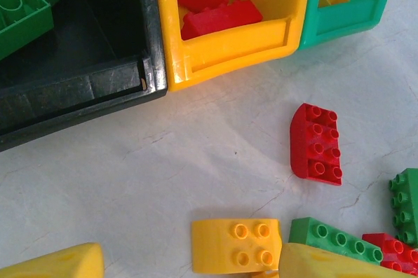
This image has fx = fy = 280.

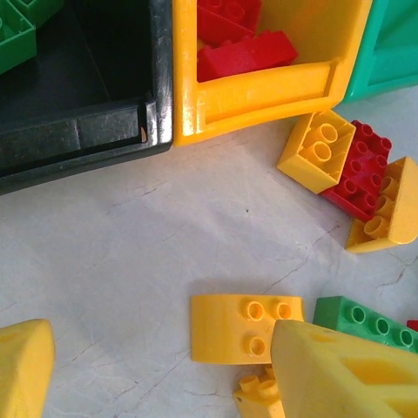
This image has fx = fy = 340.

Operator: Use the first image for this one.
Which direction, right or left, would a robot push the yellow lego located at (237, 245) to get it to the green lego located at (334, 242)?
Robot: Right
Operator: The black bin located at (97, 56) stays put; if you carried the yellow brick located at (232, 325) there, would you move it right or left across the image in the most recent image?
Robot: Left
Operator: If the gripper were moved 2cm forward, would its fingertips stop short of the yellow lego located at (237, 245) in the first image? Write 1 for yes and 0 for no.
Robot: 1
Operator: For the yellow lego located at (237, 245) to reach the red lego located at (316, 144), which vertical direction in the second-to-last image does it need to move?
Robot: Up
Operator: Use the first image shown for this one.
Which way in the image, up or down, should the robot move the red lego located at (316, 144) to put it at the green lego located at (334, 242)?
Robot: Down
